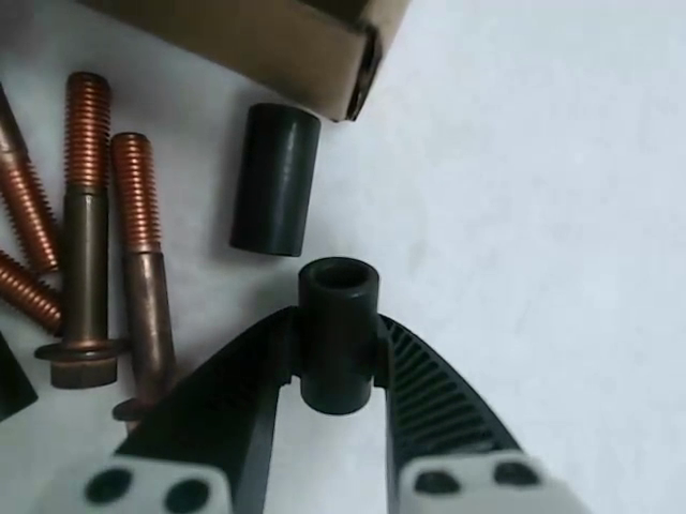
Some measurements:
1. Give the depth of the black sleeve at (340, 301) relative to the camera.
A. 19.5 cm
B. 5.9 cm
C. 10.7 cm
C. 10.7 cm
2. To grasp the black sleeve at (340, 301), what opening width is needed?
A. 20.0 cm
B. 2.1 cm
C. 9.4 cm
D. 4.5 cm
B. 2.1 cm
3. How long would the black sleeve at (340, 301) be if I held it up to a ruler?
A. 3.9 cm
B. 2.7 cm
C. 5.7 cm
A. 3.9 cm
